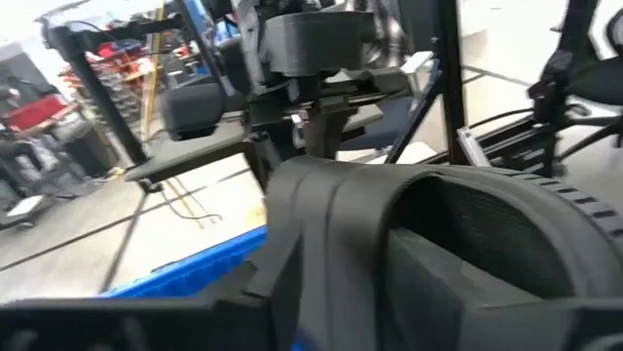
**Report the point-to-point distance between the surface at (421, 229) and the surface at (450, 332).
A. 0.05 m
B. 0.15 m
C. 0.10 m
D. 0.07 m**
A

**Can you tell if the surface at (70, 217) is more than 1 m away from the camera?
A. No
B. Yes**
B

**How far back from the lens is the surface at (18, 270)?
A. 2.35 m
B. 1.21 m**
A

